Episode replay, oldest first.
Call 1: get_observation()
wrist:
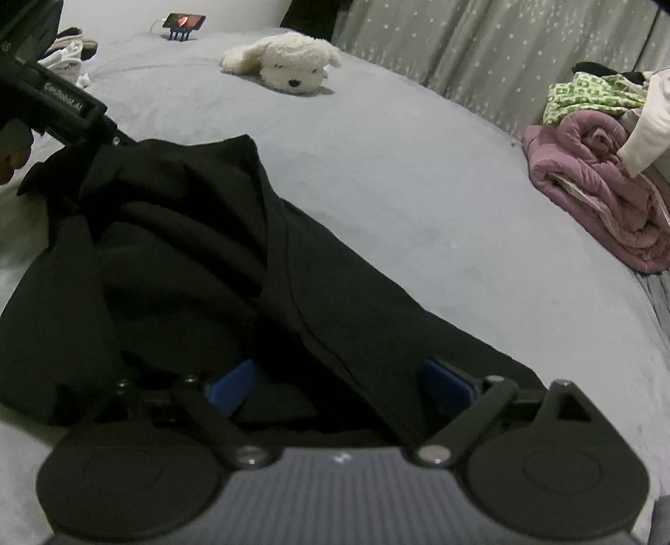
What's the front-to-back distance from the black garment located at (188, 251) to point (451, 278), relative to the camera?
0.120 meters.

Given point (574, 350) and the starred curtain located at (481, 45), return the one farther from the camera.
The starred curtain located at (481, 45).

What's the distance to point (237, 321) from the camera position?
0.138 meters.

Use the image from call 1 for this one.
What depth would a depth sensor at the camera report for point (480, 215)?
0.374 meters.

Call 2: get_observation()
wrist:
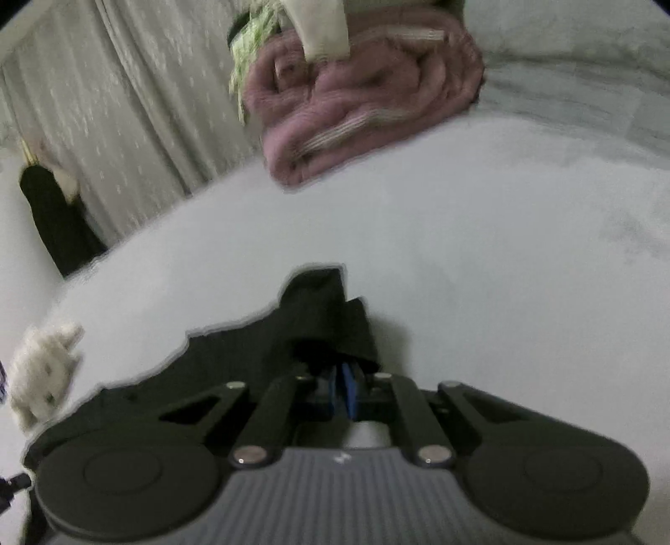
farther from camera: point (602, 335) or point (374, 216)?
Point (374, 216).

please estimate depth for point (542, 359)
0.145 meters.

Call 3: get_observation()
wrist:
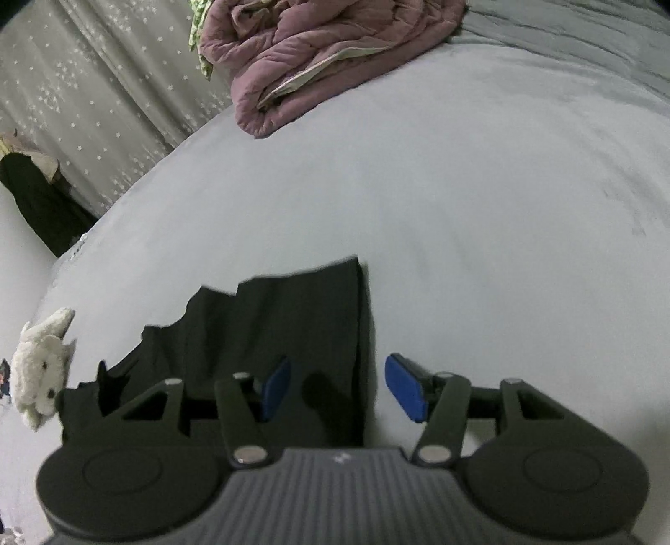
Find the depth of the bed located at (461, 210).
0.187 meters.

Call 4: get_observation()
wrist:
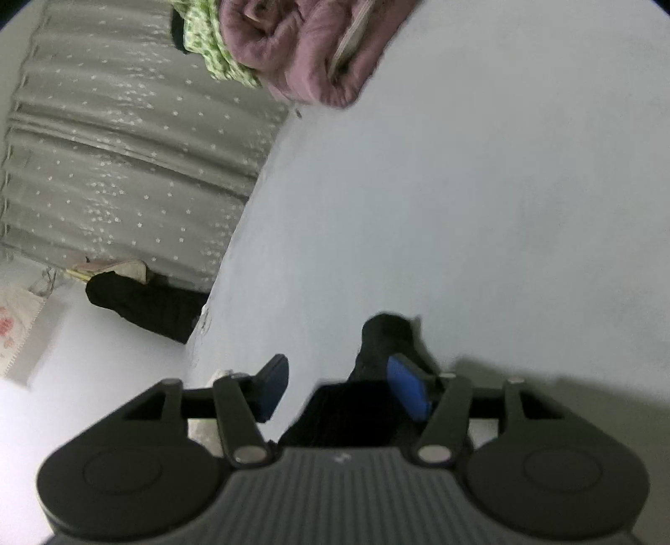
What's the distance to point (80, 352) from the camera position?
1.649 meters.

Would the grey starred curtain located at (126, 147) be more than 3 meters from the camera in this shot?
No.

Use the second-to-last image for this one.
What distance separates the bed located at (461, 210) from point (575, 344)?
0.111 meters.

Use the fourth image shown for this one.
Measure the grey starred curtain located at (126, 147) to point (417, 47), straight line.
2.124 meters.

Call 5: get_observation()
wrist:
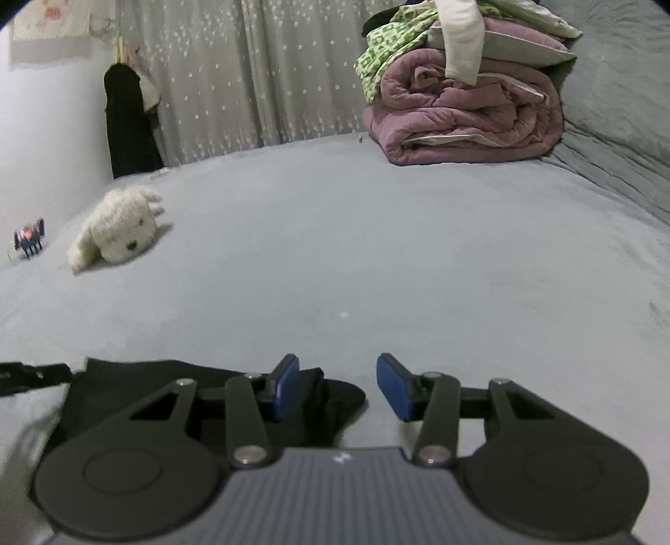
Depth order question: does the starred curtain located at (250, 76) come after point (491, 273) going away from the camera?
Yes.

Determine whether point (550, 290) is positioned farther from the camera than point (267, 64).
No.

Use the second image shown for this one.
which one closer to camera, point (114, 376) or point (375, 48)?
Point (114, 376).

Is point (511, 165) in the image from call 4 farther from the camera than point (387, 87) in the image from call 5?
No.

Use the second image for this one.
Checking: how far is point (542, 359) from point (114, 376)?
0.468 meters.

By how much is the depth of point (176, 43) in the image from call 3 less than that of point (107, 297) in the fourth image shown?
0.676 meters.

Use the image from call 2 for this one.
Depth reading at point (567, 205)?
0.219 meters.

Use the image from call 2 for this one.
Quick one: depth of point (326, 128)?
0.536 meters.

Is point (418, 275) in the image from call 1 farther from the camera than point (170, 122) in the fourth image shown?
No.

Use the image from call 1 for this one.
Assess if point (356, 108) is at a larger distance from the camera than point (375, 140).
Yes.

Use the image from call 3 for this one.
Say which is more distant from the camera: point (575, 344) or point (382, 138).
Point (382, 138).

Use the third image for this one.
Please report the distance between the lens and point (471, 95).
0.269 meters.

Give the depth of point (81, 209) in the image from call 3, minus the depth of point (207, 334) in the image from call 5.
1.500 meters.

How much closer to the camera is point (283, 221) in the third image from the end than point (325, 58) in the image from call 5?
1.532 meters.

